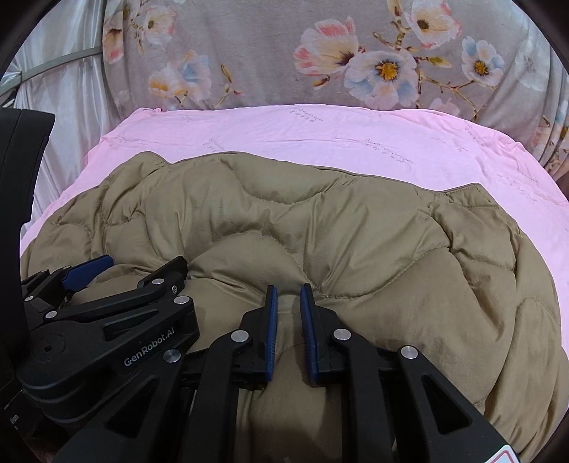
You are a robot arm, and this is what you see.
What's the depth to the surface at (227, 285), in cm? 12.4
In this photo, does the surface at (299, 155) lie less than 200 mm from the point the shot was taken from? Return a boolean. false
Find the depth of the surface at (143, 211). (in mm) 160
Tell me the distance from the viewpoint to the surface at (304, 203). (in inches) 5.7
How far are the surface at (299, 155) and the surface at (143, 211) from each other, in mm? 261
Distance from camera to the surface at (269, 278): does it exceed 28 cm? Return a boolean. false
